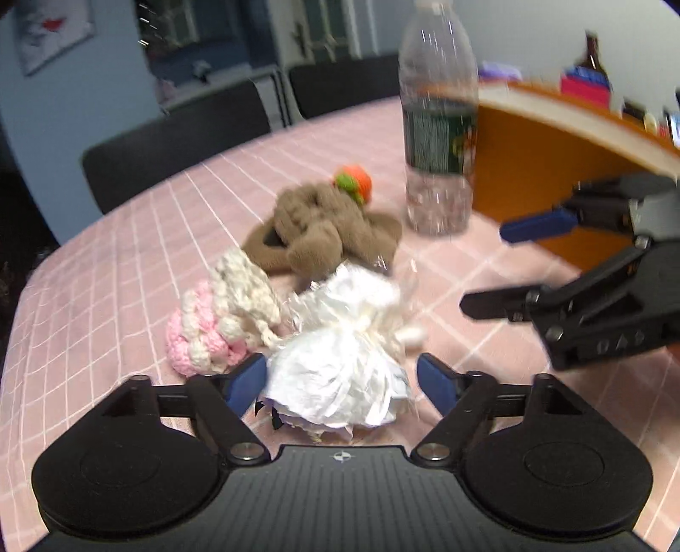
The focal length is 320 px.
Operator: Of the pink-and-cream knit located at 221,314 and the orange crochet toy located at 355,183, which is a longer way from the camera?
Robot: the orange crochet toy
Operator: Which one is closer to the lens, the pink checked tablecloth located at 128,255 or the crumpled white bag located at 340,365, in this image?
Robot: the crumpled white bag
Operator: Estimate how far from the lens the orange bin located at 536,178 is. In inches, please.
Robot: 8.5 inches
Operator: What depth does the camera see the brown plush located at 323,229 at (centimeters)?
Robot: 21.0 centimeters
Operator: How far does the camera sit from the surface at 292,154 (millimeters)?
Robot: 466 millimeters
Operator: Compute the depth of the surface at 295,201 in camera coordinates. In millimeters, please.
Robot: 255 millimeters
